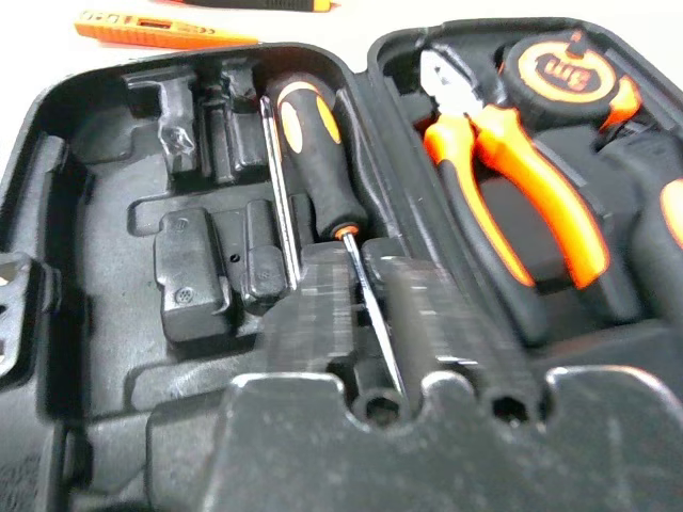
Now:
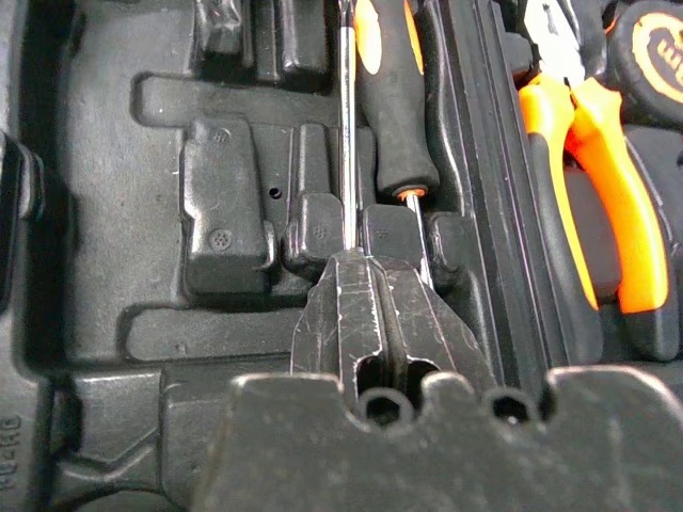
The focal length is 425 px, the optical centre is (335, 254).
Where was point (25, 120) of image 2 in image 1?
[49, 248]
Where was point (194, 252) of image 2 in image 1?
[166, 309]
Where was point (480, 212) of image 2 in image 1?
[401, 230]
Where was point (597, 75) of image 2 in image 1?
[498, 103]
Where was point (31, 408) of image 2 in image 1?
[48, 446]
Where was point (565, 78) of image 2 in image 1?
[464, 113]
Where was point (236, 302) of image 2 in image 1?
[210, 347]
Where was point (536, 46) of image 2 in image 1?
[433, 97]
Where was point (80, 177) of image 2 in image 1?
[93, 282]
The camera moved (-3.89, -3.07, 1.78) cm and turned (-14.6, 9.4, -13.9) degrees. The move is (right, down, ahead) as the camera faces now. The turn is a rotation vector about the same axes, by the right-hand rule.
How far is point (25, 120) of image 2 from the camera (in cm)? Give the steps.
In image 1: (49, 248)
Lens distortion: small
Corrected for the turn = (49, 248) rotated by (14.6, -9.4, 13.9) degrees = (-63, 34)
Parallax in x = -63 − 25 = -88 px
Pixels from centre = -63 − 335 = -398 px
Depth = (focal length × move right − pixels from centre × move ahead) ÷ parallax = (425 × (-3.89) − (-398) × 1.78) ÷ (-88) = (-1653.25 − (-708.44)) ÷ (-88) = -944.81 ÷ (-88) = 10.7 cm
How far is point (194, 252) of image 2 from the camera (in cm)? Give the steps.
In image 1: (166, 309)
Lens distortion: small
Corrected for the turn = (166, 309) rotated by (14.6, -9.4, 13.9) degrees = (81, 145)
Parallax in x = 81 − 194 = -113 px
Pixels from centre = 81 − 335 = -254 px
Depth = (focal length × move right − pixels from centre × move ahead) ÷ parallax = (425 × (-3.89) − (-254) × 1.78) ÷ (-113) = (-1653.25 − (-452.12)) ÷ (-113) = -1201.13 ÷ (-113) = 10.6 cm
